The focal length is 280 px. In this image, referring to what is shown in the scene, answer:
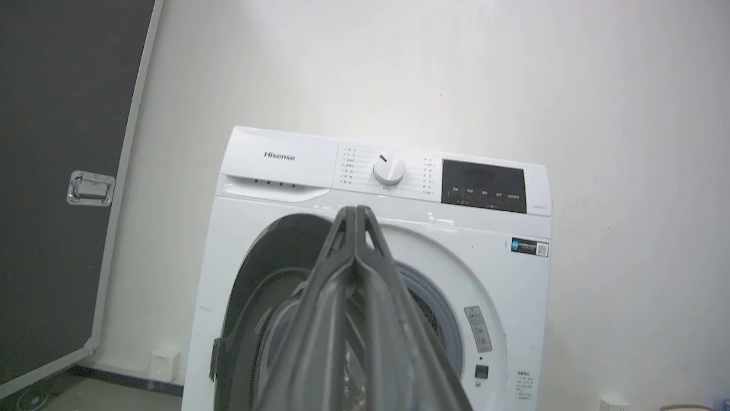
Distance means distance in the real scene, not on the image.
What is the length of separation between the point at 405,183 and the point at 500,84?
78.7cm

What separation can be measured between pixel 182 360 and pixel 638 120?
192.6cm

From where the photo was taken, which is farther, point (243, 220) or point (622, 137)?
point (622, 137)

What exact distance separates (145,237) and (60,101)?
19.90 inches

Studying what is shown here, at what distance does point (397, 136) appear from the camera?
1012 millimetres

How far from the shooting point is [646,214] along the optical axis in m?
0.993

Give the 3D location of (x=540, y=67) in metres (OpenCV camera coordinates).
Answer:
(0.682, -0.502, 1.024)

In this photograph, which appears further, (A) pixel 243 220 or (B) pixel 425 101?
(B) pixel 425 101

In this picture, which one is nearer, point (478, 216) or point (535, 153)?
point (478, 216)

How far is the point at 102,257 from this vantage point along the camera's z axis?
948 millimetres

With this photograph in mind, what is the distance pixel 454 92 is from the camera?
3.353 feet

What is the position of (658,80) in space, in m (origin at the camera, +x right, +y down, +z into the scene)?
(1.170, -0.466, 1.009)

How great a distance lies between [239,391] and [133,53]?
1150 millimetres

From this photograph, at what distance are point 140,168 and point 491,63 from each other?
1.384 m

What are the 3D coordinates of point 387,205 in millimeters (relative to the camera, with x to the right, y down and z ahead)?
(46, 12, 497)

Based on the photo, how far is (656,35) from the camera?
1.018 meters

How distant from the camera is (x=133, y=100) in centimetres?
98.2

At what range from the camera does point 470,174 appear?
513 mm

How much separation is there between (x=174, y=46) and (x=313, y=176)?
1006 mm

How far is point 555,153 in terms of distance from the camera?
3.309 feet

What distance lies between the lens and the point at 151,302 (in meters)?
1.000
